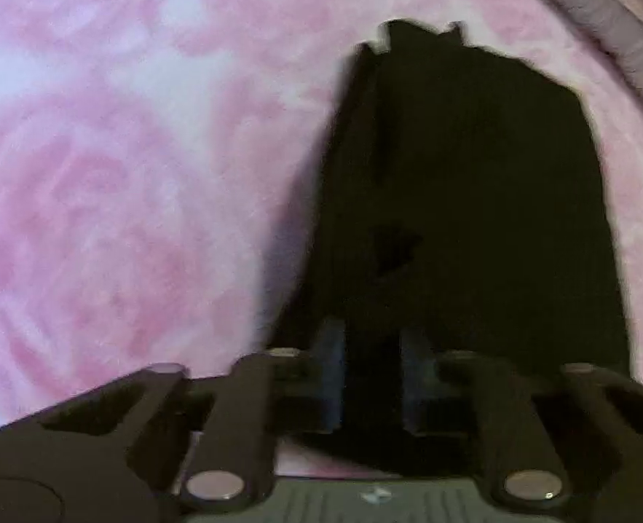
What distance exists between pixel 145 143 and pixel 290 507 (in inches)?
6.87

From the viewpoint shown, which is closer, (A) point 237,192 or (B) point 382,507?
(B) point 382,507

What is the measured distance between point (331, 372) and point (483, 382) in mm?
30

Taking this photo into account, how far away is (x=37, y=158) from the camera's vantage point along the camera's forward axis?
0.580 ft

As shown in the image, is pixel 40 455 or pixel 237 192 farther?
pixel 237 192

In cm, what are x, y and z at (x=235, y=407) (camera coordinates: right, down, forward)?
(-1.4, 2.3, 8.5)

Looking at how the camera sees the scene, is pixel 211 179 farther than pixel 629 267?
No

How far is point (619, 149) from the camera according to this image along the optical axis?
467 millimetres

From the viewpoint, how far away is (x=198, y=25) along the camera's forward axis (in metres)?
0.24

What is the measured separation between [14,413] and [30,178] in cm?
8.0

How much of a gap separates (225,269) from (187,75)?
0.288ft

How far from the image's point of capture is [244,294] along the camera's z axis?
0.21 meters

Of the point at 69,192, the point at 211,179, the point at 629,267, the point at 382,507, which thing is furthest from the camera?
the point at 629,267

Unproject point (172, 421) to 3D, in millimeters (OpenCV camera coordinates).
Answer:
(-25, 27, 86)

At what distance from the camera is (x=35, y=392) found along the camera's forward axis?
0.15 meters

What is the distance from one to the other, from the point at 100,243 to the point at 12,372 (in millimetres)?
56

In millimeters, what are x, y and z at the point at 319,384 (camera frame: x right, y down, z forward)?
(-1, 23, 102)

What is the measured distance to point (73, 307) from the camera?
0.560 ft

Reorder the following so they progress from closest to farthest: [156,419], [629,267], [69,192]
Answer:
[156,419] → [69,192] → [629,267]

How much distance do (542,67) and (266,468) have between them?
46.8 centimetres

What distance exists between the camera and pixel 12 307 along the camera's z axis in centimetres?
15.8

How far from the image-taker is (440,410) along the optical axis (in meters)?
0.10

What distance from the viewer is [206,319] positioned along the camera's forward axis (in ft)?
0.65
